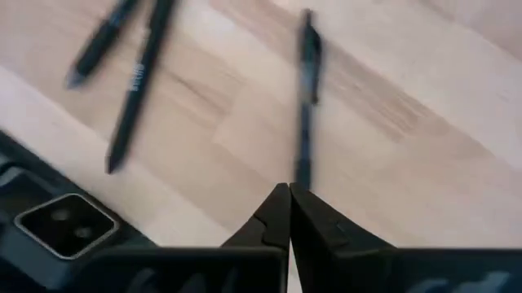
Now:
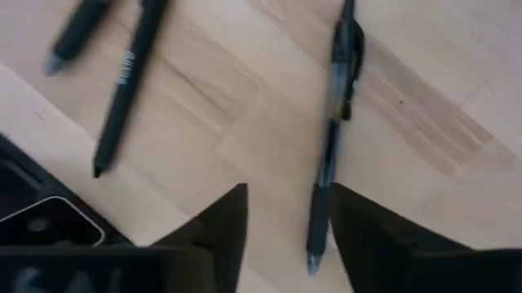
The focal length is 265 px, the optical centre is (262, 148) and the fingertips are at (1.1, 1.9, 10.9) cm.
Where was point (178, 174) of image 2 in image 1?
[181, 165]
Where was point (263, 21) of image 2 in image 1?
[244, 34]
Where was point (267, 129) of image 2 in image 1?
[253, 118]
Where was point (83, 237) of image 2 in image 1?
[99, 226]
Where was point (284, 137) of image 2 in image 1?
[267, 124]
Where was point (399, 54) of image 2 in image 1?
[350, 51]
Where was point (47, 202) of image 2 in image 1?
[67, 198]
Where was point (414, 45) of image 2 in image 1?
[360, 43]
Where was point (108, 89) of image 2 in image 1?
[119, 98]
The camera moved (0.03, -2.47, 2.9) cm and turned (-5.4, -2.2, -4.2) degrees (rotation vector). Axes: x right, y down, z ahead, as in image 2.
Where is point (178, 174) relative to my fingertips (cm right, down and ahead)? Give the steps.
Match in image 1: (181, 165)
Lens distortion: small
Corrected for the turn = (181, 165) rotated by (5.4, 2.2, 4.2) degrees = (192, 134)
Disparity in y = 134 - 174 = -40 px
Pixels from centre = 134 - 148 = -14 px
Depth = (focal length × move down - pixels from centre × move ahead) / disparity = (265 × (-2.47) - (-14) × 2.9) / (-40) = (-654.55 - (-40.6)) / (-40) = -613.95 / (-40) = 15.3 cm
Right of the camera = (x - centre x) × depth / focal length = (178 - 262) × 15.3 / 265 = -4.8 cm
Down from the camera = (y - centre y) × depth / focal length = (174 - 148) × 15.3 / 265 = 1.5 cm
From the fingertips = (right, down, depth) - fingertips = (-4.8, 1.5, 15.3) - (1.1, 1.9, 10.9) = (-5.9, -0.4, 4.4) cm
Would the fingertips close on that exact spot? no
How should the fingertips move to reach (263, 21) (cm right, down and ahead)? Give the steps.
Match in image 1: (244, 34)
Lens distortion: small
Corrected for the turn = (244, 34) rotated by (5.4, 2.2, 4.2) degrees = (263, 3)
Disparity in y = 3 - 21 = -18 px
Pixels from centre = 3 - 148 = -145 px
Depth = (focal length × move down - pixels from centre × move ahead) / disparity = (265 × (-2.47) - (-145) × 2.9) / (-18) = (-654.55 - (-420.5)) / (-18) = -234.05 / (-18) = 13.0 cm
Right of the camera = (x - centre x) × depth / focal length = (263 - 262) × 13.0 / 265 = 0.0 cm
Down from the camera = (y - centre y) × depth / focal length = (21 - 148) × 13.0 / 265 = -6.2 cm
From the fingertips = (right, down, depth) - fingertips = (0.0, -6.2, 13.0) - (1.1, 1.9, 10.9) = (-1.1, -8.1, 2.1) cm
Would the fingertips close on that exact spot? no
